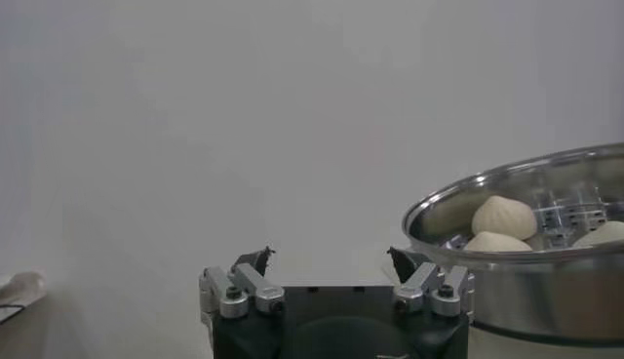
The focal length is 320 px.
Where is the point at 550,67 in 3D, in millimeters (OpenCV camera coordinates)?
(518, -247, 694)

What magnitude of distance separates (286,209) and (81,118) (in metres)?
0.429

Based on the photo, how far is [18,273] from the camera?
0.594 metres

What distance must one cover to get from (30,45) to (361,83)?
24.50 inches

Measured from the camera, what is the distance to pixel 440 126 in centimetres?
68.5

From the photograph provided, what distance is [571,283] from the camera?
0.218 meters

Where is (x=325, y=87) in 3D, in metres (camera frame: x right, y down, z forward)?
(0.024, -0.190, 0.652)

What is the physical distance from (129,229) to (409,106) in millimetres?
625

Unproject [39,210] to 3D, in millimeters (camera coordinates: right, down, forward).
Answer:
(-530, 57, 614)

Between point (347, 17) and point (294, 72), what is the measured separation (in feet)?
0.507

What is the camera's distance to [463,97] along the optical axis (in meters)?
0.683

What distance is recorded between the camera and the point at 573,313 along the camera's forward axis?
0.727 ft

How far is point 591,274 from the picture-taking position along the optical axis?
21.1 cm

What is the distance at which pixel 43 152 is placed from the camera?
0.603 meters

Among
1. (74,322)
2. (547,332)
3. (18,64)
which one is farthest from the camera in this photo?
(74,322)

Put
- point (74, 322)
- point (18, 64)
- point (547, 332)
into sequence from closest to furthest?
point (547, 332) < point (18, 64) < point (74, 322)

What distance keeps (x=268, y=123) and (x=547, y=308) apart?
0.534 metres

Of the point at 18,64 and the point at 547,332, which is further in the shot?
the point at 18,64

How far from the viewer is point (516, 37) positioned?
2.229ft

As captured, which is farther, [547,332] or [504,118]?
[504,118]

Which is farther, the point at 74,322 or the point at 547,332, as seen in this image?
the point at 74,322

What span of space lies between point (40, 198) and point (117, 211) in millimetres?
141

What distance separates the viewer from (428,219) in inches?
16.57
